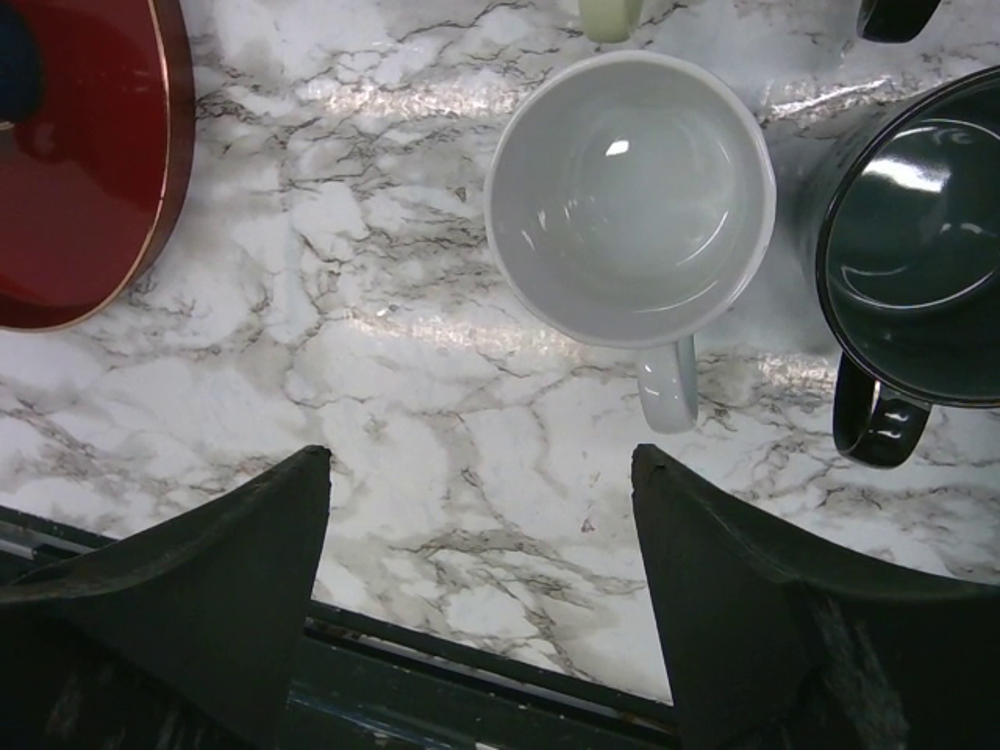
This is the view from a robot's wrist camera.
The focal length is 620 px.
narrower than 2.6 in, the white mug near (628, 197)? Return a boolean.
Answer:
false
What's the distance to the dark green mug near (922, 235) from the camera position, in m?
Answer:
0.233 m
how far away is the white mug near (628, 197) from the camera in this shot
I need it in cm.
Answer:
26.7 cm
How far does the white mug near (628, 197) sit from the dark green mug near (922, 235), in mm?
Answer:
114 mm
